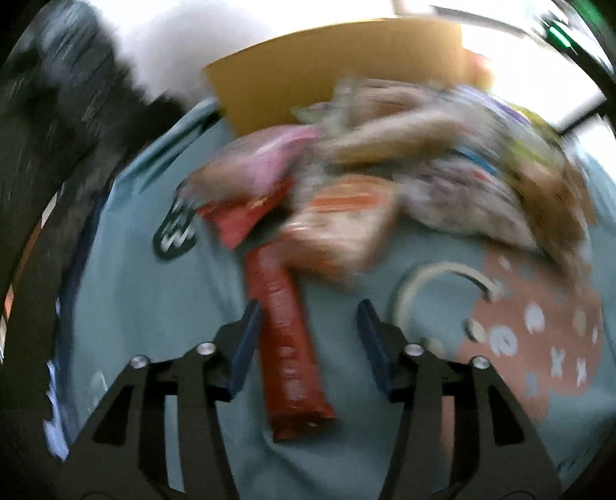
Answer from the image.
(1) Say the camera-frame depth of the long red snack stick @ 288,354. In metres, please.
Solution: 0.104
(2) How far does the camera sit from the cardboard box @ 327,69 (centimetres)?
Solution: 18.6
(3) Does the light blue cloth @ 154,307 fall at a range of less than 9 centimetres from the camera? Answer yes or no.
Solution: No
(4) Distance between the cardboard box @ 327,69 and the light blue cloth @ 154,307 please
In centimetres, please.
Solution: 27.1
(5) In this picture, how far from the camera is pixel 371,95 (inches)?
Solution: 6.0
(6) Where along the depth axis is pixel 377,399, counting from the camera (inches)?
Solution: 3.6
